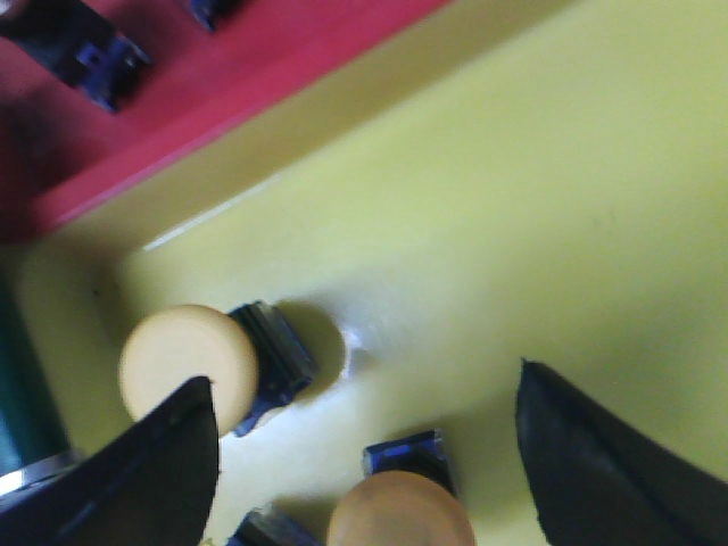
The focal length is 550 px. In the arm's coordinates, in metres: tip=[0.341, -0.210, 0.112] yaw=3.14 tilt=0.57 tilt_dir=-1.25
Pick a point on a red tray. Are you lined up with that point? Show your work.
Red tray: at (69, 154)
Where the gripper would land: (423, 387)
Offset right in the picture ≈ -0.153 m
Offset up in the picture ≈ 0.107 m
Picture right, in the arm's axes = (cos(yaw), sin(yaw)) = (cos(3.14), sin(3.14)) = (-1.000, 0.002)
Picture up, in the arm's axes = (-sin(yaw), cos(yaw)) = (-0.002, -1.000)
Move = offset right · picture right + offset up · picture up = -0.153 · (-1.000, 0.002) + 0.107 · (-0.002, -1.000) = (0.153, -0.107) m
New position = tip + move = (0.341, -0.210) + (0.153, -0.107) = (0.494, -0.317) m
Distance to move = √(0.153² + (-0.107)²) = 0.187 m
Lined up (within 0.02 m)? 0.187 ≥ 0.02, so no
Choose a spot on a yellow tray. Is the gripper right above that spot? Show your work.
Yellow tray: at (496, 192)
Where the gripper would land: (423, 387)
Offset right in the picture ≈ 0.034 m
Offset up in the picture ≈ 0.077 m
Picture right, in the arm's axes = (cos(yaw), sin(yaw)) = (cos(3.14), sin(3.14)) = (-1.000, 0.002)
Picture up, in the arm's axes = (-sin(yaw), cos(yaw)) = (-0.002, -1.000)
Move = offset right · picture right + offset up · picture up = 0.034 · (-1.000, 0.002) + 0.077 · (-0.002, -1.000) = (-0.034, -0.077) m
New position = tip + move = (0.341, -0.210) + (-0.034, -0.077) = (0.307, -0.287) m
Distance to move = √((-0.034)² + (-0.077)²) = 0.084 m
Lined up (within 0.02 m)? 0.084 ≥ 0.02, so no
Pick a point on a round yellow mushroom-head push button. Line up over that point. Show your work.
Round yellow mushroom-head push button: at (185, 341)
Where the gripper would land: (423, 387)
Offset right in the picture ≈ -0.060 m
Offset up in the picture ≈ 0.018 m
Picture right, in the arm's axes = (cos(yaw), sin(yaw)) = (cos(3.14), sin(3.14)) = (-1.000, 0.002)
Picture up, in the arm's axes = (-sin(yaw), cos(yaw)) = (-0.002, -1.000)
Move = offset right · picture right + offset up · picture up = -0.060 · (-1.000, 0.002) + 0.018 · (-0.002, -1.000) = (0.060, -0.018) m
New position = tip + move = (0.341, -0.210) + (0.060, -0.018) = (0.401, -0.228) m
Distance to move = √(0.060² + (-0.018)²) = 0.063 m
Lined up already (within 0.02 m)? 0.063 ≥ 0.02, so no
